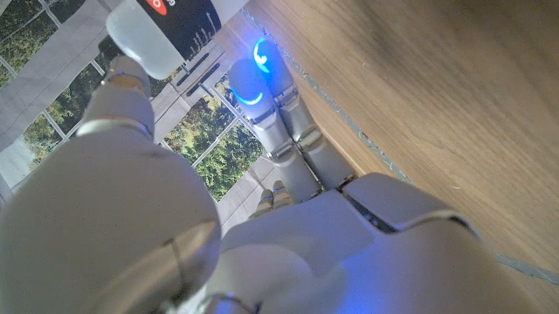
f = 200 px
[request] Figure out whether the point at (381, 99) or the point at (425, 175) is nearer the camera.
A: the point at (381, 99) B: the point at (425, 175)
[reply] A
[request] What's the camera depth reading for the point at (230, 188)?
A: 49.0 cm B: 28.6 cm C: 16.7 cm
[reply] A
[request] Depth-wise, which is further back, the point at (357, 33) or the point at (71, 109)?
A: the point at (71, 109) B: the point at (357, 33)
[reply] A
